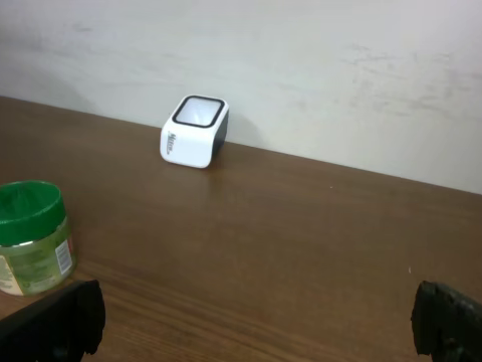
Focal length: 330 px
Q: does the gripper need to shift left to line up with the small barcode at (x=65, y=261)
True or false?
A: true
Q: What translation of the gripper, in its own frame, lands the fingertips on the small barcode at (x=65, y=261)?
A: left 17.7 cm; down 12.5 cm; forward 17.1 cm
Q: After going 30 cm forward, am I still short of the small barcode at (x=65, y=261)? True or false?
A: false
